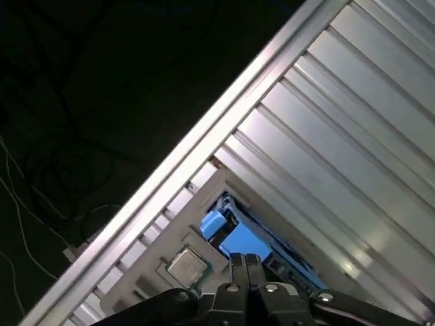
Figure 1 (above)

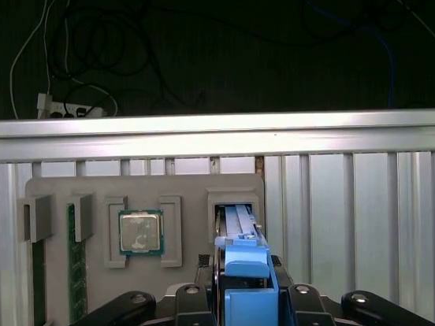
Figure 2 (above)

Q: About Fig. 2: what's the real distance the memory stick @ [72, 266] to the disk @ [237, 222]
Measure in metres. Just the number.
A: 0.148
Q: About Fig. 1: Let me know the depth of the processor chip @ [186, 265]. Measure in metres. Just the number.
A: 0.328
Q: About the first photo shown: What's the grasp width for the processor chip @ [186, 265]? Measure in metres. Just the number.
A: 0.033
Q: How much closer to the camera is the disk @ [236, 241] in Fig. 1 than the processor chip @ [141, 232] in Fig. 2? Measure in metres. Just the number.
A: 0.064
